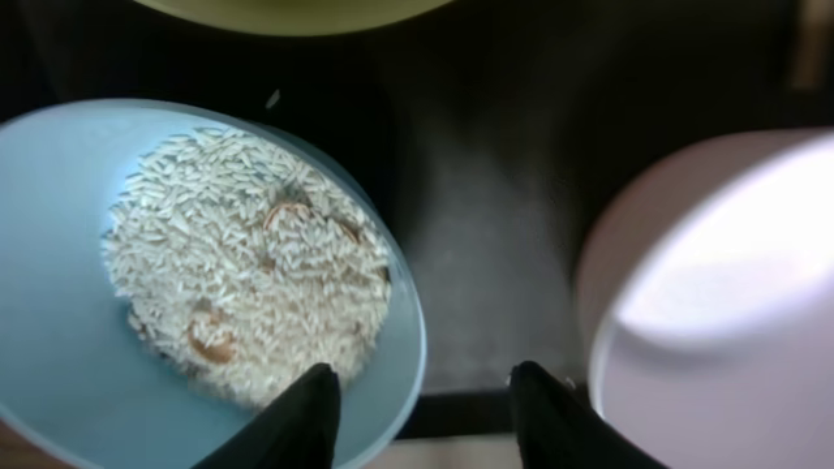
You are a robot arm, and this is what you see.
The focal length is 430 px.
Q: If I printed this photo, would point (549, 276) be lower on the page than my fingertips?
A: No
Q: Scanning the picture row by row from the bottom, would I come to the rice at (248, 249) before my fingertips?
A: No
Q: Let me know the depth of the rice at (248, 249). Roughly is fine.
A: About 5 inches
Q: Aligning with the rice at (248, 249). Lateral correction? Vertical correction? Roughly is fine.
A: Left 2 inches, up 0 inches
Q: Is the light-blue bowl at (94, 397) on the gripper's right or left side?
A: Left
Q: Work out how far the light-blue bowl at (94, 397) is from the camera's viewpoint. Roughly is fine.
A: About 5 inches
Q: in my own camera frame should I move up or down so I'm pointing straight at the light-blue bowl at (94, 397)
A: Down
